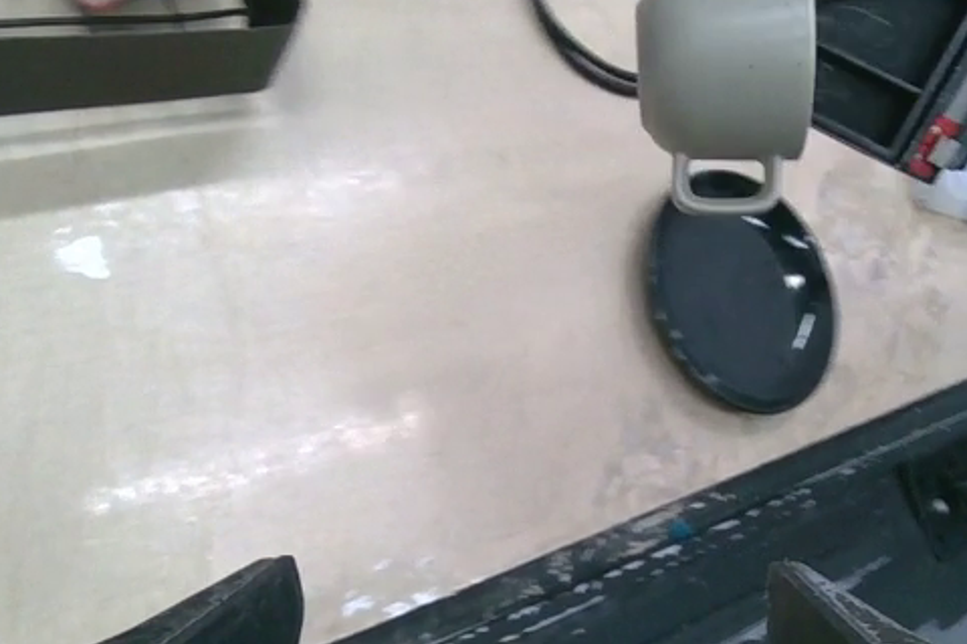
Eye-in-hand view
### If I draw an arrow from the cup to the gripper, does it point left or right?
left

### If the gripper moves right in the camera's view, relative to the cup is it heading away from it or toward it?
toward it

